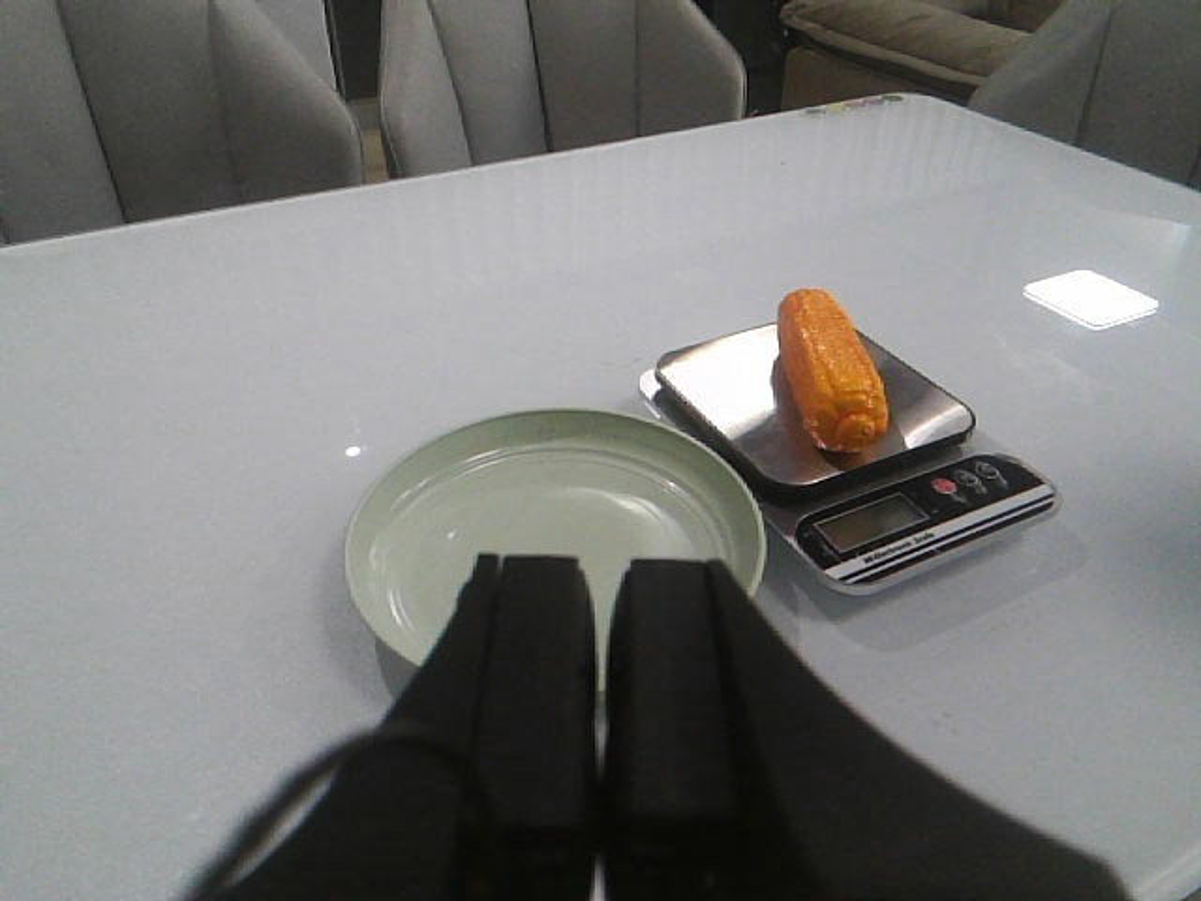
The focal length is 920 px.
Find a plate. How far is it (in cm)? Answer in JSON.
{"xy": [607, 488], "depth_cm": 49.2}
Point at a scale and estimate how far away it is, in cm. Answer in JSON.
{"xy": [873, 517], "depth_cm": 45.1}
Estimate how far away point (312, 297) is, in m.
0.695
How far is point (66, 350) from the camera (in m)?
0.633
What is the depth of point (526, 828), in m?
0.073
